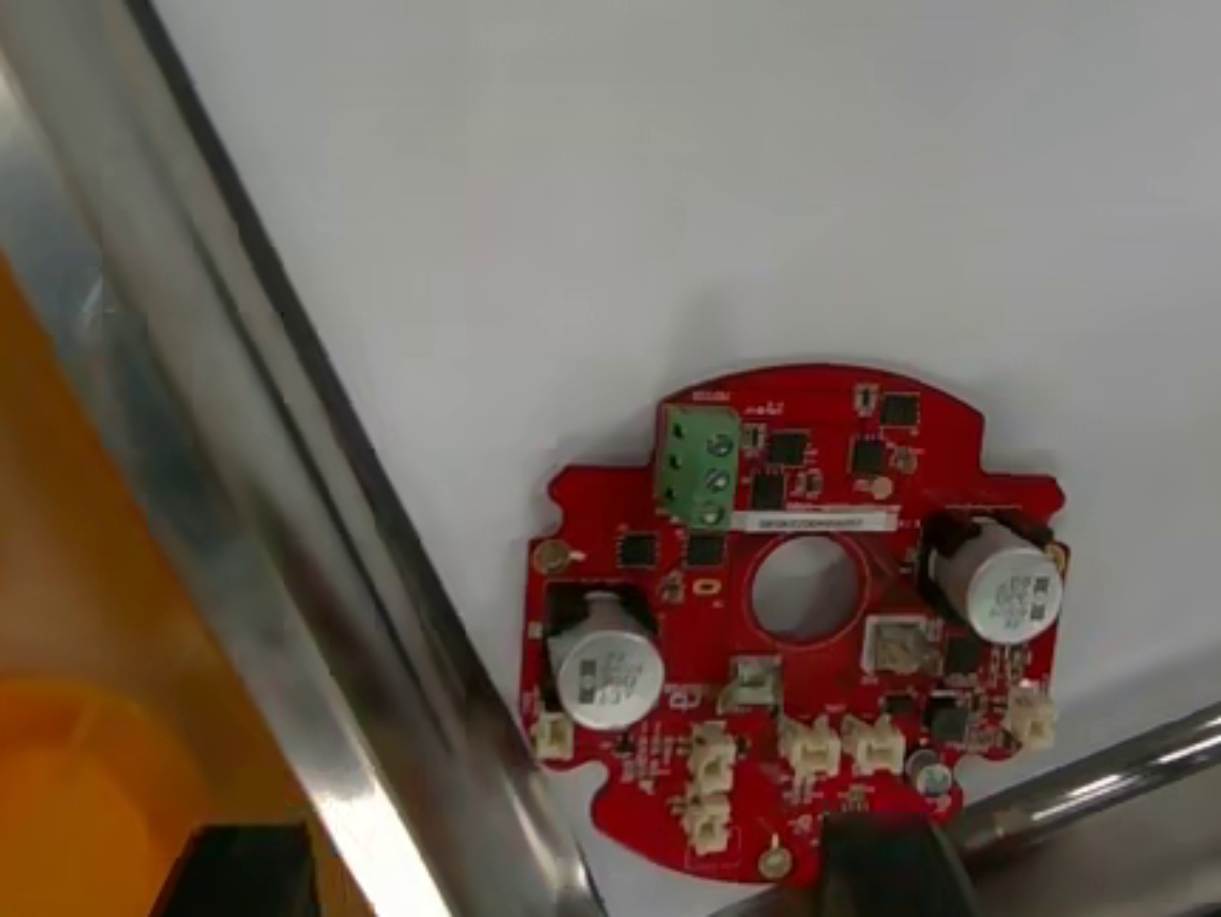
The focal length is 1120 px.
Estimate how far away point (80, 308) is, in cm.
13.2
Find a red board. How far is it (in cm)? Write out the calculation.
Position in the image: (699, 626)
Endpoints: (525, 609), (1056, 639)
Span in the image = √((1056 - 525)² + (639 - 609)²) = 532 px
True span ≈ 9.1 cm
Distance = focal length × true span / span in the image = 1120 × 9.1 / 532 = 19.2 cm
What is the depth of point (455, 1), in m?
0.153
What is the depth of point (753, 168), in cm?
16.6
